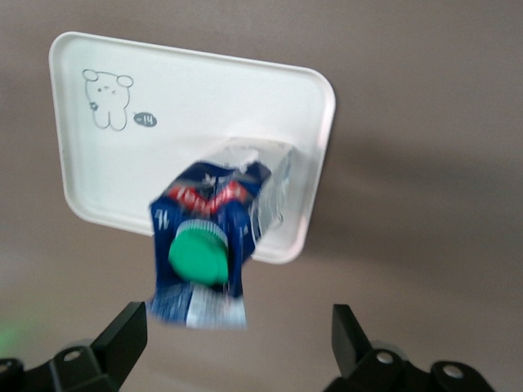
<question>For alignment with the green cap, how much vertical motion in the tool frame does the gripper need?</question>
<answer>The up/down move of the end effector in its own frame that lines it up with the green cap is 3.1 cm up.</answer>
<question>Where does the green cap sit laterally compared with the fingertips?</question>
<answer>The lateral shift required before the jaws line up with the green cap is 2.4 cm to the left.</answer>
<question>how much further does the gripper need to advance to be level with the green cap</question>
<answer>Along the tool axis, the green cap sits beyond the tool tip by 1.3 cm.</answer>
